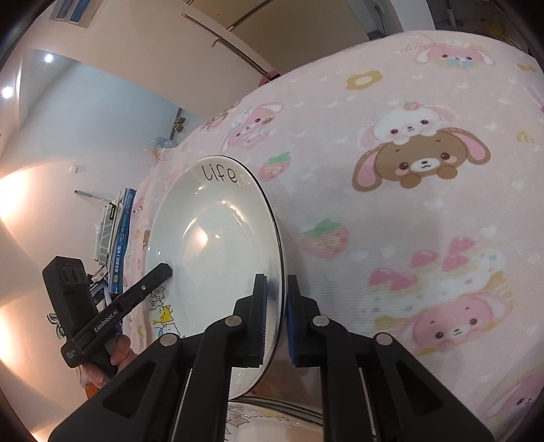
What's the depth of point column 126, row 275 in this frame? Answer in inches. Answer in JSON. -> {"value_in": 16.0}
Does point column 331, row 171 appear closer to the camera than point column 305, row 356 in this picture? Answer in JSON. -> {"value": false}
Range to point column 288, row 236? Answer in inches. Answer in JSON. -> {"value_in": 6.0}
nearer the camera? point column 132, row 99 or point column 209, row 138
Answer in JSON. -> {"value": "point column 209, row 138"}
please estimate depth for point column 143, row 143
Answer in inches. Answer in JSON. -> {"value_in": 90.7}
